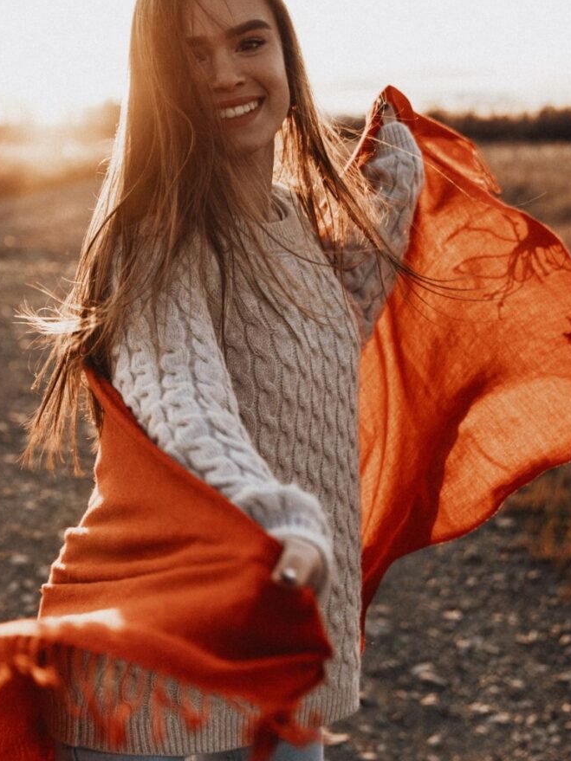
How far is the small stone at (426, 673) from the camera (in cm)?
382.4
